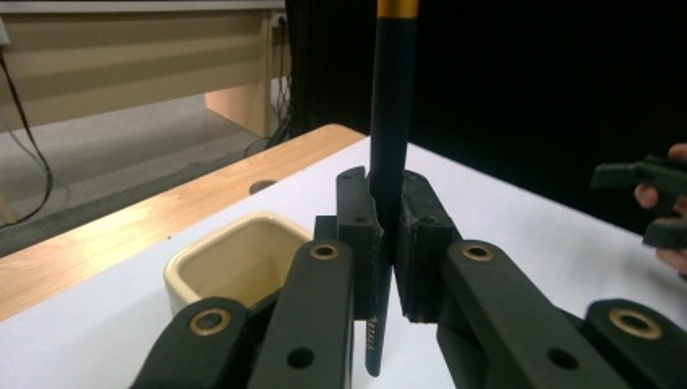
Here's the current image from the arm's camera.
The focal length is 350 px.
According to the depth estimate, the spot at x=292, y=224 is 23 centimeters from the camera.
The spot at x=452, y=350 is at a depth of 8 centimeters.
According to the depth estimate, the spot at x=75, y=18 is 114 centimeters from the camera.
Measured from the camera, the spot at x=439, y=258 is 8 centimeters away.
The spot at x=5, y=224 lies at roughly 126 centimeters from the camera.
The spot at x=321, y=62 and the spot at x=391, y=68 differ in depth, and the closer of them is the spot at x=391, y=68.
